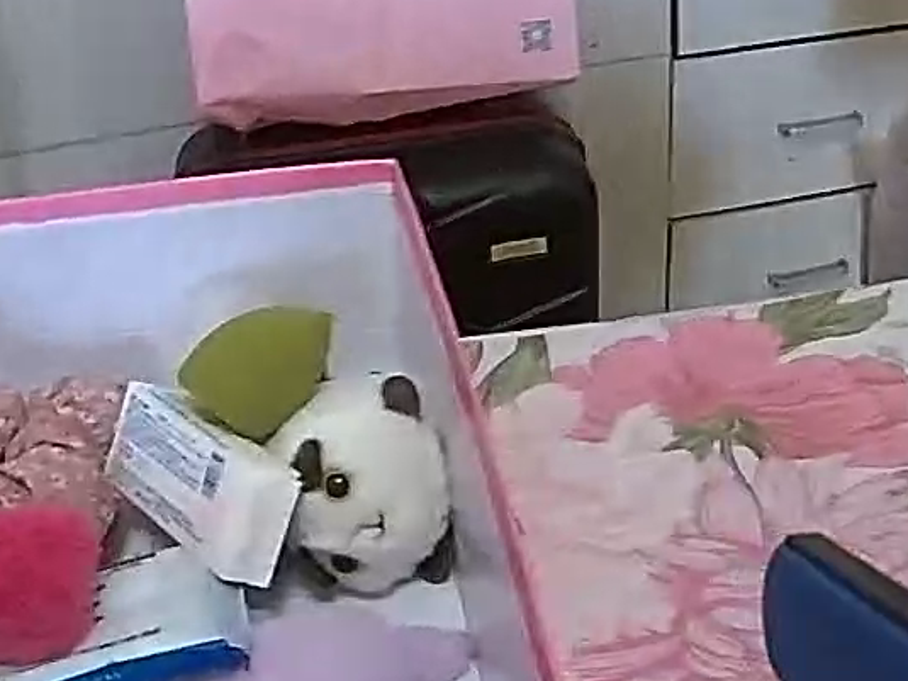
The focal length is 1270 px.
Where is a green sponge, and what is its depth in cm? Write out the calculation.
Location: (253, 365)
Edge pixels: (207, 417), (314, 310)
Span in the image = √((314 - 207)² + (417 - 310)²) = 151 px
Real span ≈ 5.2 cm
Depth = focal length × real span / span in the image = 1270 × 5.2 / 151 = 43.7 cm
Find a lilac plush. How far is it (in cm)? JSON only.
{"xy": [347, 675], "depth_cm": 38.5}
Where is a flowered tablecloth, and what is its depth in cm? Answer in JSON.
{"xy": [771, 496], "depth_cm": 47.6}
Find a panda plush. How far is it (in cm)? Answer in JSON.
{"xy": [381, 488], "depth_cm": 41.6}
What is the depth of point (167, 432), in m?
0.435
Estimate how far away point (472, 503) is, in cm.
39.2
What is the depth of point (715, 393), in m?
0.536
